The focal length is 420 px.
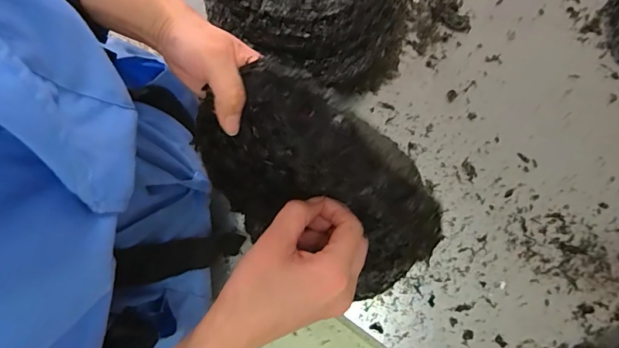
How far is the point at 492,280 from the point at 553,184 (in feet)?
0.548

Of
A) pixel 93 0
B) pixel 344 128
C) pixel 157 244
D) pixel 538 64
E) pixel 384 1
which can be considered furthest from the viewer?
pixel 538 64

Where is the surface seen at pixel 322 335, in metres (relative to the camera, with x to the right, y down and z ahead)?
(0.017, 0.220, 0.577)

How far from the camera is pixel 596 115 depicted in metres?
0.638

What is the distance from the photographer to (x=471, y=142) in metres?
0.628

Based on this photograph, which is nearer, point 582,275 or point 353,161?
point 353,161

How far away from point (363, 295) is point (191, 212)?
7.81 inches

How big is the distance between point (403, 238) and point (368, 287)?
7.01 inches

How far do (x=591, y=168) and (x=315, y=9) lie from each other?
47.7cm

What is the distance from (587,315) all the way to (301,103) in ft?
1.842

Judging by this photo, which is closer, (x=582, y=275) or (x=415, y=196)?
(x=415, y=196)

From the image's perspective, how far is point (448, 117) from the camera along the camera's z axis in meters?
0.635

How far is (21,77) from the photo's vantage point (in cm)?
17.2

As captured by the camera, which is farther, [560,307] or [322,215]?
[560,307]

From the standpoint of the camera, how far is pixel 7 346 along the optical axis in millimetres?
180

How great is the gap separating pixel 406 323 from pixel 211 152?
0.389m

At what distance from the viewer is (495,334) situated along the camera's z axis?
584 mm

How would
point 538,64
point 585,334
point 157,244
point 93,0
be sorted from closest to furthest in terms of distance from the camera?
point 93,0 < point 157,244 < point 585,334 < point 538,64

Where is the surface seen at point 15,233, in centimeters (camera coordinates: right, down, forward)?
(-13.6, 2.8, 19.6)

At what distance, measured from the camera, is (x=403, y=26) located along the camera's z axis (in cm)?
66.0

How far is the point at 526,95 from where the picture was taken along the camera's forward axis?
639 millimetres

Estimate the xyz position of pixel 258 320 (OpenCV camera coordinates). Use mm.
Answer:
(-31, 89, 257)

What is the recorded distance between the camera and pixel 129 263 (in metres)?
0.329
